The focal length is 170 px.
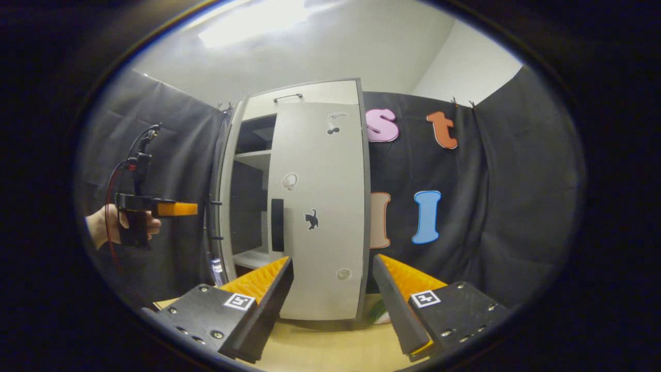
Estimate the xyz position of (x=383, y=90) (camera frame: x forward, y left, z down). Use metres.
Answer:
(1.910, -0.766, -1.644)

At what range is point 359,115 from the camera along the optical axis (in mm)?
460

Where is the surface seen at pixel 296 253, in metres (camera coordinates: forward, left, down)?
(0.430, 0.099, 0.205)

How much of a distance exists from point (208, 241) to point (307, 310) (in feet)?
2.829

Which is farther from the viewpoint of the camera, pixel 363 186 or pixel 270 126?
pixel 270 126

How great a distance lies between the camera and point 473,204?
69.8 centimetres

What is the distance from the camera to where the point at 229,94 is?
1.638 metres

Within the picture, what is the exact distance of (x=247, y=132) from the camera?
25.12 inches

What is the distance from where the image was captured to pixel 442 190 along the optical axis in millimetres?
747

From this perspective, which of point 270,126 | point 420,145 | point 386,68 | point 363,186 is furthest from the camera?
point 386,68

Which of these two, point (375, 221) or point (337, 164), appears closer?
point (337, 164)

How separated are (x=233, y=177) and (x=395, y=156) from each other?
766mm

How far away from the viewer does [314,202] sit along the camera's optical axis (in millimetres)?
443

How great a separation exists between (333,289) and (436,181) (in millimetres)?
761

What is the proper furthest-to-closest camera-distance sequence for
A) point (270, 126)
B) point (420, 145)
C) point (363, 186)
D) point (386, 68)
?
point (386, 68) > point (420, 145) > point (270, 126) > point (363, 186)

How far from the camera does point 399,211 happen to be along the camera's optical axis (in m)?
0.773

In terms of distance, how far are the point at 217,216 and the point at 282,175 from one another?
0.313 metres

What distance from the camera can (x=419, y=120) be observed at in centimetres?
79.1

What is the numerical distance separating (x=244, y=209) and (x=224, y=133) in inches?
28.94

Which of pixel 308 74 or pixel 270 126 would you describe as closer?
pixel 270 126

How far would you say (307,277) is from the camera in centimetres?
41.7

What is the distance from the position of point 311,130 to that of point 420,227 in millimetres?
728

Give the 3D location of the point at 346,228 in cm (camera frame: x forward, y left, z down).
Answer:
(42.5, -4.0, 11.4)
